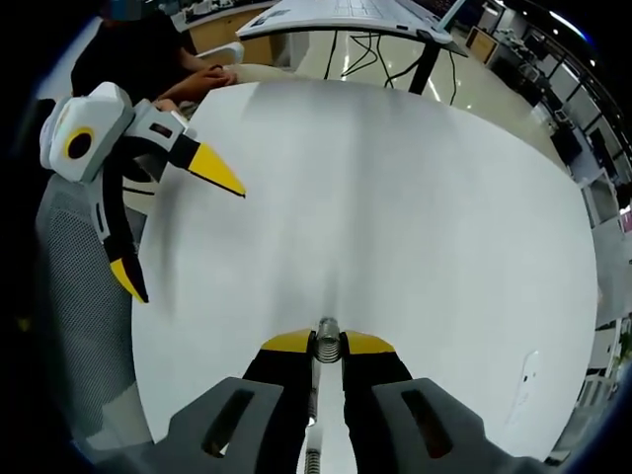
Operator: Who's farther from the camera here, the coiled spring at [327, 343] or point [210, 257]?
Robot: point [210, 257]
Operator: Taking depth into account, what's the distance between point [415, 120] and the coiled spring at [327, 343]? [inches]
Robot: 12.4
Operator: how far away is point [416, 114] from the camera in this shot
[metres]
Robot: 0.264
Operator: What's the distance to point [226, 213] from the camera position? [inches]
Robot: 8.3
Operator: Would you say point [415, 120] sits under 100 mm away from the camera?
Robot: Nope
